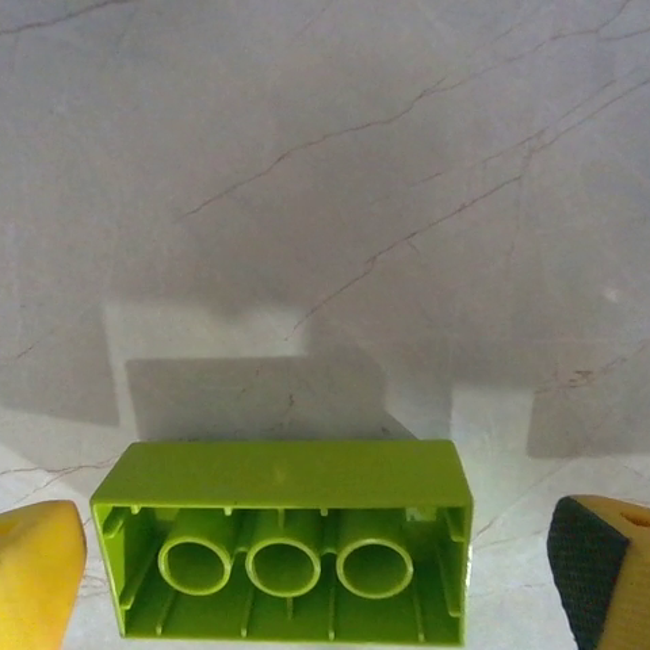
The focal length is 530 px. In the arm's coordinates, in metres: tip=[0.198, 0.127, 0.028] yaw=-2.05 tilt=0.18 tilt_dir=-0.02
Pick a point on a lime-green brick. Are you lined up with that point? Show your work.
Lime-green brick: pixel (286, 549)
Spot straight below the gripper: (317, 527)
Offset right in the image ≈ -0.006 m
Offset up in the image ≈ -0.008 m
Image right, in the arm's axes = (cos(yaw), sin(yaw)) = (cos(-2.05), sin(-2.05)) = (-0.461, -0.887)
Image up, in the arm's axes = (-sin(yaw), cos(yaw)) = (0.887, -0.461)
Move = offset right × image right + offset up × image up = -0.006 × (-0.461, -0.887) + (-0.008) × (0.887, -0.461) = (-0.004, 0.009) m
New position = tip + move = (0.198, 0.127) + (-0.004, 0.009) = (0.194, 0.136) m
Distance to move = √((-0.004)² + 0.009²) = 0.010 m
Lined up (within 0.02 m)? 0.010 < 0.02, so yes
